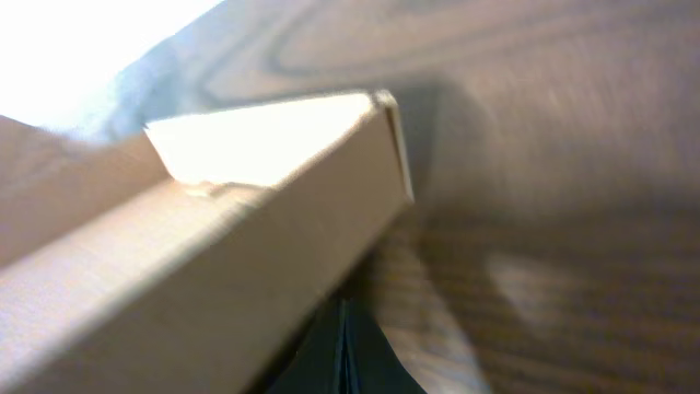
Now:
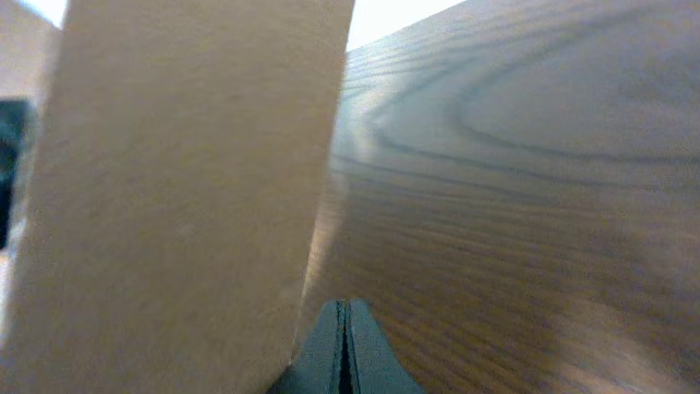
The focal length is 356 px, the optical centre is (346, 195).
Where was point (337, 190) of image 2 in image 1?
hidden
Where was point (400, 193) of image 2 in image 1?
hidden
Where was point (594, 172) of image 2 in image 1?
[372, 78]
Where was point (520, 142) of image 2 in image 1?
[320, 71]
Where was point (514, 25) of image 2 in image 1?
out of view
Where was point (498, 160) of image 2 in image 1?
[305, 90]
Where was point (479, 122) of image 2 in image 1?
[289, 63]
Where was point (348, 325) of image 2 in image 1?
on the gripper
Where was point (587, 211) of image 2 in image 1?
hidden
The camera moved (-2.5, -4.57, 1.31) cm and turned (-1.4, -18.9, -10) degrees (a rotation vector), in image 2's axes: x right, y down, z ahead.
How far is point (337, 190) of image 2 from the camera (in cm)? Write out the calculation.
Same point in image 1: hidden, so can't triangulate
Depth by eye ≈ 30.0 cm
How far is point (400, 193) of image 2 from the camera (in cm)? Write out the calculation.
Same point in image 1: hidden, so can't triangulate
Depth by eye ≈ 23.8 cm
